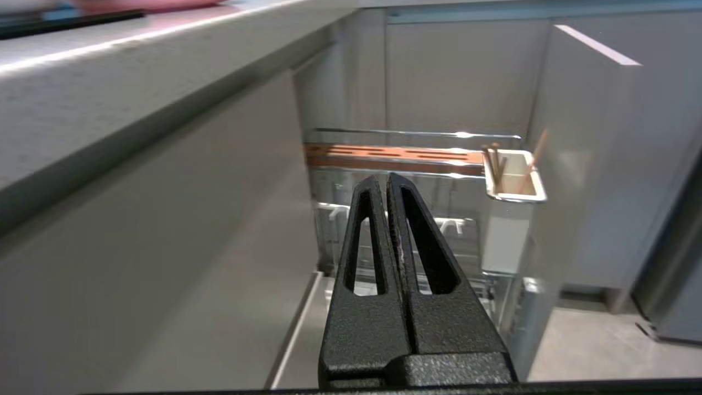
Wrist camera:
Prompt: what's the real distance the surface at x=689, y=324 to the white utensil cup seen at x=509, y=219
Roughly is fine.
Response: 74 cm

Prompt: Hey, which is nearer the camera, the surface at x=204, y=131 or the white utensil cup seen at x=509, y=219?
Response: the surface at x=204, y=131

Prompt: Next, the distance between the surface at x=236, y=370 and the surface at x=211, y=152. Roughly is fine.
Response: 24 cm

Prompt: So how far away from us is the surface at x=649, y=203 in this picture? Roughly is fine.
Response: 81 cm

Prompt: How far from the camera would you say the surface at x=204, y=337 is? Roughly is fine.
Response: 32 cm

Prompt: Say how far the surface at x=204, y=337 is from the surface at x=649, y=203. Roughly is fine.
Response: 95 cm

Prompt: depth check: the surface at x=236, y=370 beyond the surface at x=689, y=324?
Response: no

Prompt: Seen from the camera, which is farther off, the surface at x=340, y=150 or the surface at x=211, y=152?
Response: the surface at x=340, y=150

